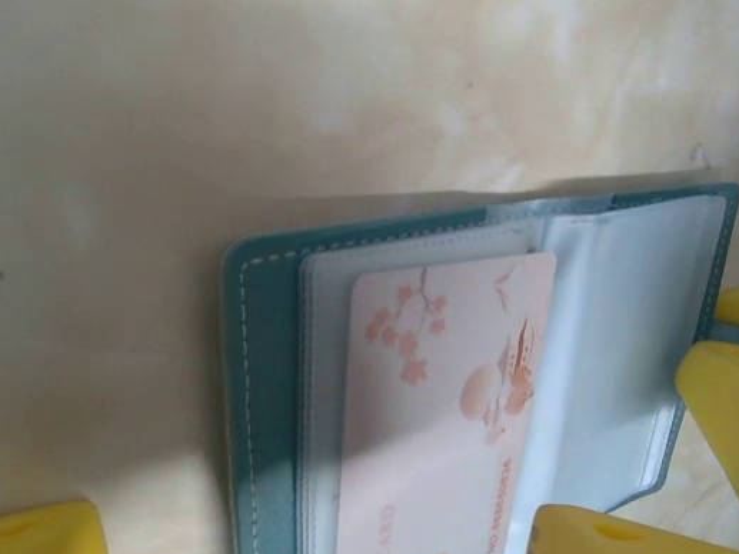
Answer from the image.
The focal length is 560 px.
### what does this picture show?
a pale pink floral card in an open teal card holder on a beige surface, with yellow gripper fingers around the edges.

### How far away along the pointing direction is the pink VIP credit card seen at (448,433) from the gripper fingertips? Report lengths in m.
It's 0.027 m.

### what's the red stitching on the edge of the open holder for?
the stitching is whitish, not red

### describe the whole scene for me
an open teal holder with clear plastic sleeves lies on a beige, marbled-looking surface. a pale pink card with a flower design sits on the left side of it. yellow gripper parts poke in from the edges, and a shadow falls across part of the view.

